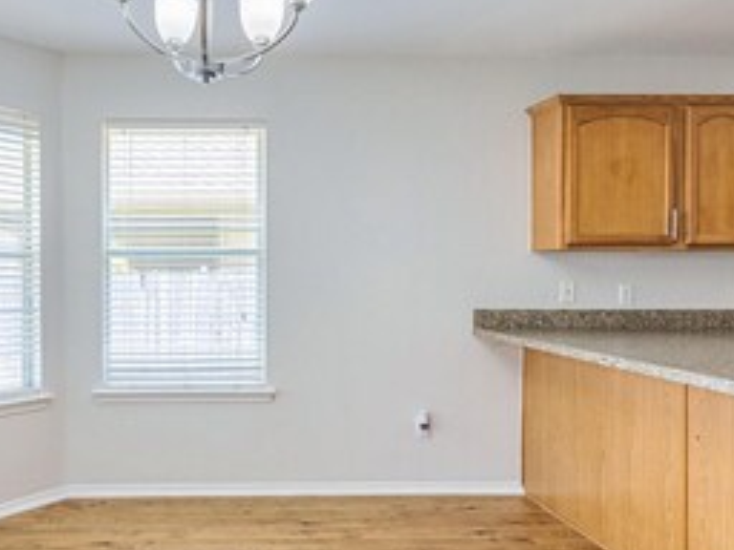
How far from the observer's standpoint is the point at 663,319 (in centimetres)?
474

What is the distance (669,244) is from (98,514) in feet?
10.8

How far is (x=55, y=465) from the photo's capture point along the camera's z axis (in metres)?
3.95

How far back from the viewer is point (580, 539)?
3897 millimetres

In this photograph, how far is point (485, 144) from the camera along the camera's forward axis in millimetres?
4575

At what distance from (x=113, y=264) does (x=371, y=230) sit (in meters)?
1.46

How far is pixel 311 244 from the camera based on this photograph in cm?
435

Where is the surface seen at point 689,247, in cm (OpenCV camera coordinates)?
(163, -14, 453)

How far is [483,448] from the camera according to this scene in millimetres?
4559

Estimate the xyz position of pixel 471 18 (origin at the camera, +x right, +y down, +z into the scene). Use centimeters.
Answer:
(44, -120, 381)

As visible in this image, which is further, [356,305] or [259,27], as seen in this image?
[356,305]

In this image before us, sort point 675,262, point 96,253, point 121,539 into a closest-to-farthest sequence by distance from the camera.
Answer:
point 121,539, point 96,253, point 675,262

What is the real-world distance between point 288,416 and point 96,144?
6.08 feet

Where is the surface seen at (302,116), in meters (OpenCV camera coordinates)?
(-0.40, -0.89, 4.32)

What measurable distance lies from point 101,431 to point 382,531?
159 cm

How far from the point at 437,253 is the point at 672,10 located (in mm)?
1592

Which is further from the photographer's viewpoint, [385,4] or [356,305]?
[356,305]

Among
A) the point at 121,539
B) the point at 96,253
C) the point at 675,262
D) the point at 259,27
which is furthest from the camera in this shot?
the point at 675,262

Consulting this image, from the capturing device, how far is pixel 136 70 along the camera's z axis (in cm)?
407

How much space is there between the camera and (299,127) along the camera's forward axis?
4.32 metres

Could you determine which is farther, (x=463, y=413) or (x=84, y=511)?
(x=463, y=413)

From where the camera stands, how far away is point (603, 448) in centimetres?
377

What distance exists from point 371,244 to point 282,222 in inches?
20.4
